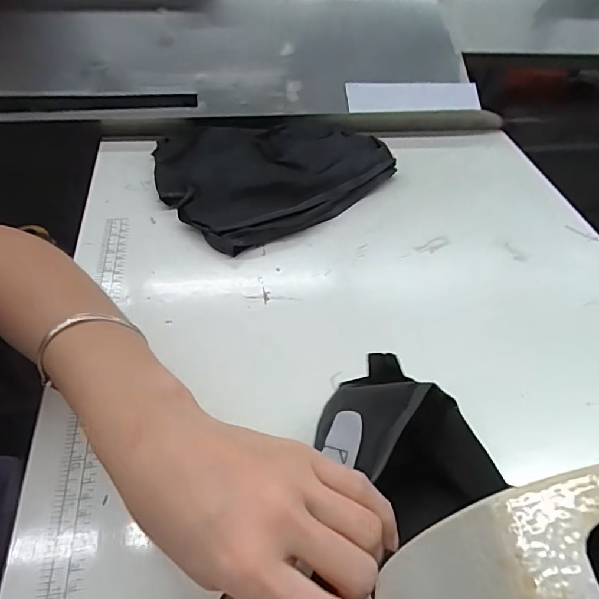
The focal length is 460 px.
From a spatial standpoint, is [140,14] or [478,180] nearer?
[478,180]

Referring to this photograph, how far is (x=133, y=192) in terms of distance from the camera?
49.4 cm

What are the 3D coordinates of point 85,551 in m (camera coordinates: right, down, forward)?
(-0.122, 0.143, 0.255)

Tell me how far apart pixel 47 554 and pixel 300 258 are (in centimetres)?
29.9

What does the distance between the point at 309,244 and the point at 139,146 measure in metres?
0.264

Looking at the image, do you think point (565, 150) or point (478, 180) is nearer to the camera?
point (478, 180)

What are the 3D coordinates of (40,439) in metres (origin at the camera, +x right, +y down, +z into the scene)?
(-0.171, 0.093, 0.298)

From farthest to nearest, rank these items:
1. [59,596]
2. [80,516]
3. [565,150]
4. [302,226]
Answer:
1. [565,150]
2. [302,226]
3. [80,516]
4. [59,596]

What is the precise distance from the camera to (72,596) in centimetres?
24.0

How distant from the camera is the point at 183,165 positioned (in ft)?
1.606

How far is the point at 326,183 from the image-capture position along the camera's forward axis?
19.09 inches

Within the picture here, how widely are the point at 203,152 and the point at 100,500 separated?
0.372m

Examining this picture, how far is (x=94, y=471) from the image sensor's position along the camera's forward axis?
11.31 inches

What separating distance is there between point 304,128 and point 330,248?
0.603 ft

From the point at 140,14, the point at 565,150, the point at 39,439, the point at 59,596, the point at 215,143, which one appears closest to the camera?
the point at 59,596

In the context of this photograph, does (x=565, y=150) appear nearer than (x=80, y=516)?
No

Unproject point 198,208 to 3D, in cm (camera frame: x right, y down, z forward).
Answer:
(-9.9, -8.9, 45.1)

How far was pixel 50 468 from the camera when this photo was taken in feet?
0.944

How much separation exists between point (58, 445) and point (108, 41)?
777 mm

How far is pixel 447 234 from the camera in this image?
476mm

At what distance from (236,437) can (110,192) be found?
0.374m

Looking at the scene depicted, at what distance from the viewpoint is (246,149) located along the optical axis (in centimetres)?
54.0

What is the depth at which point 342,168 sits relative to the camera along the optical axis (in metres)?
0.500
